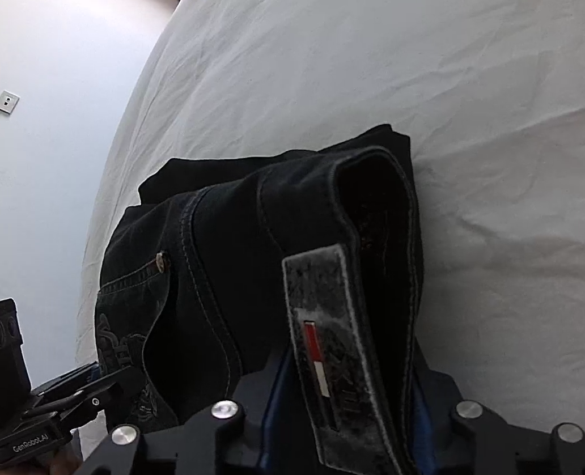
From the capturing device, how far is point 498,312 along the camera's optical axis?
102 millimetres

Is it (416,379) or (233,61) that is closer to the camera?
(416,379)

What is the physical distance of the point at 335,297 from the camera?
0.09 metres

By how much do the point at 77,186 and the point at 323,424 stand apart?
4.417 ft

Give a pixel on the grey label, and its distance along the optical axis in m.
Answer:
(337, 361), 0.093 m

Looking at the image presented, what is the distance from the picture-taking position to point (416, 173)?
14.1 cm

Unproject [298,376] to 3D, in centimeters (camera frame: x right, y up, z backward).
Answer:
(0.1, -4.4, -10.5)

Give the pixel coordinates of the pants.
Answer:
[259,258]

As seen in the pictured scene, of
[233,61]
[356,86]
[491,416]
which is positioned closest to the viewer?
[491,416]

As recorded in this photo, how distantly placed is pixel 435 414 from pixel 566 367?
0.05 m

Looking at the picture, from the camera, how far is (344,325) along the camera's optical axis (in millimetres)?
90

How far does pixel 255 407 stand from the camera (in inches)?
3.28

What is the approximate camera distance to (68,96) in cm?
116.5

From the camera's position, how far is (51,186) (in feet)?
3.43

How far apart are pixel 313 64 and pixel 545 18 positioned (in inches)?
5.95

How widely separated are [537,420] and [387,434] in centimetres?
5.3

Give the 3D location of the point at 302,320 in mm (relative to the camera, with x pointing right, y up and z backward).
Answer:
(3, -25, -102)

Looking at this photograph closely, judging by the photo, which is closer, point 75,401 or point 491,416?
point 491,416

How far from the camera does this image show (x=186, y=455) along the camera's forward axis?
0.06 metres
